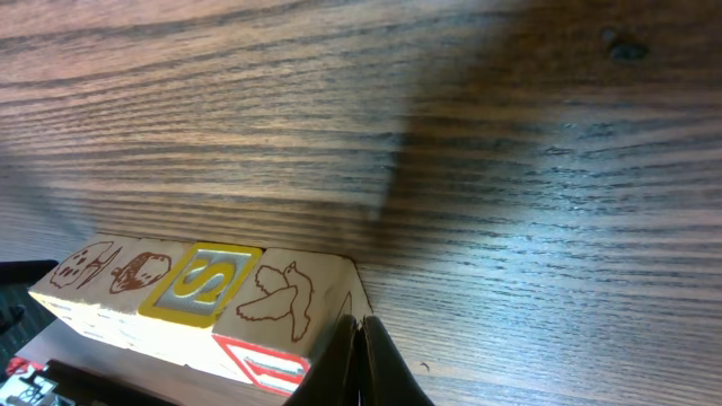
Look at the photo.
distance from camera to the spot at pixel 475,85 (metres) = 0.060
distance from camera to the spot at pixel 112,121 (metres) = 0.099
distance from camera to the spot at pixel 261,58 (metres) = 0.070
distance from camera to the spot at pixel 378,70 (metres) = 0.064
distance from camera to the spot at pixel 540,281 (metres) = 0.084
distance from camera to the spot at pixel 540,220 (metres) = 0.073
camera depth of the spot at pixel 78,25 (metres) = 0.080
